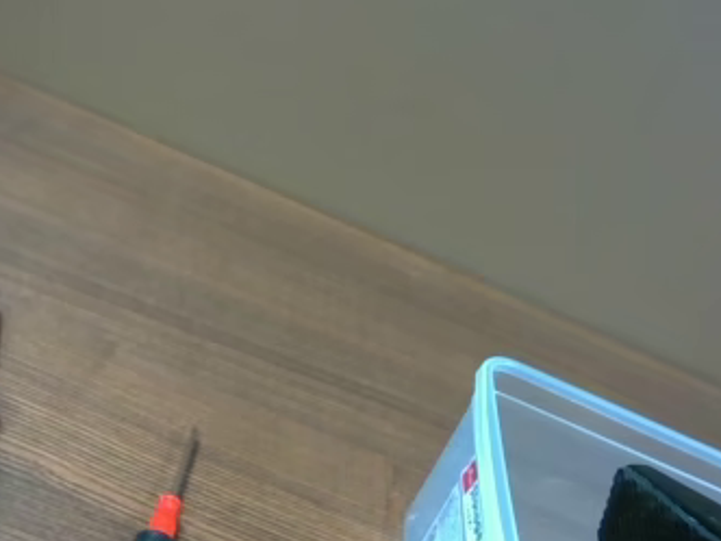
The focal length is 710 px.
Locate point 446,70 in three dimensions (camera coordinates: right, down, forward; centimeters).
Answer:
(6.8, -16.3, 58.1)

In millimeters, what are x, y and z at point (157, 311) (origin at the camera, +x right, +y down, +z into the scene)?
(-120, 24, 408)

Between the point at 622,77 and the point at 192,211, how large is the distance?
355mm

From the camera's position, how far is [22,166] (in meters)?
0.48

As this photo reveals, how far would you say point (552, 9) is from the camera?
55.7 cm

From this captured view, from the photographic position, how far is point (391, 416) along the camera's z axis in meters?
0.43

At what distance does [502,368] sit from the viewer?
12.41 inches

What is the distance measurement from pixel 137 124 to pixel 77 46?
0.08 m

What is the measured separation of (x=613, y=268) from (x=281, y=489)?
0.42 metres

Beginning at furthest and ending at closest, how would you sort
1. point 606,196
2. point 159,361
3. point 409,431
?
point 606,196
point 409,431
point 159,361

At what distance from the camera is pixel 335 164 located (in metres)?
0.62

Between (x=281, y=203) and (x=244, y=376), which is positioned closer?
(x=244, y=376)

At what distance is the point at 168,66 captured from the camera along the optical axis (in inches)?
23.14

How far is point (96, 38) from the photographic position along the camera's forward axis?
0.58m

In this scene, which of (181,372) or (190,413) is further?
(181,372)

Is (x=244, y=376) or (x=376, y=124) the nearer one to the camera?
(x=244, y=376)

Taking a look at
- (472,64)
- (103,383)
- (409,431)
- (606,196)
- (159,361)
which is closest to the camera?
(103,383)

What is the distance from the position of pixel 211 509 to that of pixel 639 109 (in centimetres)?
46.6

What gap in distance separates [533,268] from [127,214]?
365 mm

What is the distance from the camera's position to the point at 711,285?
657 millimetres

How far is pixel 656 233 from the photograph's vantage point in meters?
0.64

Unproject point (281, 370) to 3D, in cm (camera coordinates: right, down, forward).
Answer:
(-4.8, 5.9, 41.6)

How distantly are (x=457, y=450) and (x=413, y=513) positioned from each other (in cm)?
5.8
